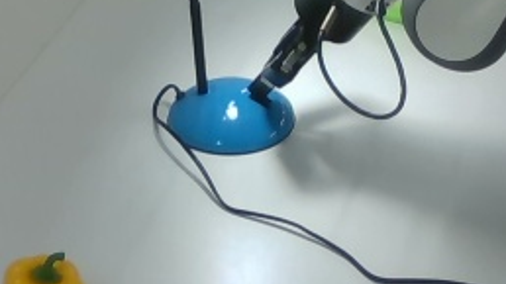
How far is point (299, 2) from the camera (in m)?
1.183
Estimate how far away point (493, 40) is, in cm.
100.8
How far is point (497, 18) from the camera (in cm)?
99.6
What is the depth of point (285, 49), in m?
1.217
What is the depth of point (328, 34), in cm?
117.8
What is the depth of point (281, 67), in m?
1.192
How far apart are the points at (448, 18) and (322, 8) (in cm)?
18.2
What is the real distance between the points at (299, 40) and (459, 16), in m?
0.222
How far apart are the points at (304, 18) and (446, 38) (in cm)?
19.9
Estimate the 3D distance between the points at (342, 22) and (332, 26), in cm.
1.1
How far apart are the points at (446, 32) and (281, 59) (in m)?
0.221
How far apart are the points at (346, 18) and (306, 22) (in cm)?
4.0
